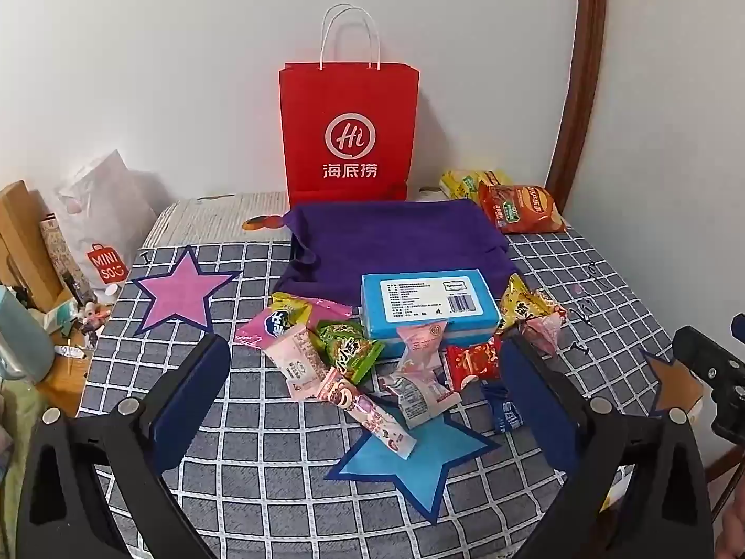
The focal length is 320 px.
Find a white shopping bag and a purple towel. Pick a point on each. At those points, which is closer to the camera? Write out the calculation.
White shopping bag: pixel (104, 215), depth ≈ 45.9 cm
Purple towel: pixel (345, 241), depth ≈ 53.3 cm
Comparison: 45.9 < 53.3
Answer: white shopping bag
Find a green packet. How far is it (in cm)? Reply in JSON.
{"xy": [345, 345], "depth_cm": 32.4}
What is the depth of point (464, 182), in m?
0.63
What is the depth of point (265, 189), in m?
0.67
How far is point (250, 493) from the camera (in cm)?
21.7
